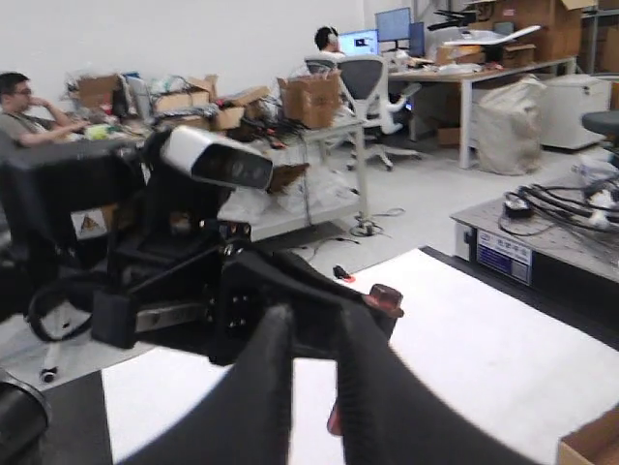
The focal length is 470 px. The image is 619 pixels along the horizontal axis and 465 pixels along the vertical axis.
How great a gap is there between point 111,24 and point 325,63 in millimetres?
1679

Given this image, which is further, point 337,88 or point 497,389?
point 337,88

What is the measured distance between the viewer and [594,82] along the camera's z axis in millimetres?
3526

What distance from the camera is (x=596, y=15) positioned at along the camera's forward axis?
4.097 m

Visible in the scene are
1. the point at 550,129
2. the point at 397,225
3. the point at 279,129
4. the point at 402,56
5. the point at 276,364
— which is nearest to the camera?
the point at 276,364

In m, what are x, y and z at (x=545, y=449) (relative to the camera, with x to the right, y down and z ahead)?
(0.234, 0.242, 0.480)

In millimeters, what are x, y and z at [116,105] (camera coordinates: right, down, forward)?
(-1451, -776, 3480)

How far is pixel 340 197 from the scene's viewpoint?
9.344 feet

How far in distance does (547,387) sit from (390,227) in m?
2.338

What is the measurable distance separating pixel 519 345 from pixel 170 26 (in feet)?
12.880

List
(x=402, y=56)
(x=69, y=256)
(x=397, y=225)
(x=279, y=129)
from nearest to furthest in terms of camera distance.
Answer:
(x=69, y=256) < (x=279, y=129) < (x=397, y=225) < (x=402, y=56)

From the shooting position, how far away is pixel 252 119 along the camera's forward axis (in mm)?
2563

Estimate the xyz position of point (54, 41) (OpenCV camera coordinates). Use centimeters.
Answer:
(-192.3, -125.7, 351.7)

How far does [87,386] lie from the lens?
2.339 ft

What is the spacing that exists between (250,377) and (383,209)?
3.120m

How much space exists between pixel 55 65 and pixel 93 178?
12.893 ft

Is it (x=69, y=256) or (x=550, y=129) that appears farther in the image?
(x=550, y=129)

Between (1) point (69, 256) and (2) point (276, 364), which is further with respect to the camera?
(1) point (69, 256)

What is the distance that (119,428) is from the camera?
594mm

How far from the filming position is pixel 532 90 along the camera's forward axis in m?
3.412

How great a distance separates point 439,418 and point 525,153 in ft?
12.196

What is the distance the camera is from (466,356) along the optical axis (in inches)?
24.60

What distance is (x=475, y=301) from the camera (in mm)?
737
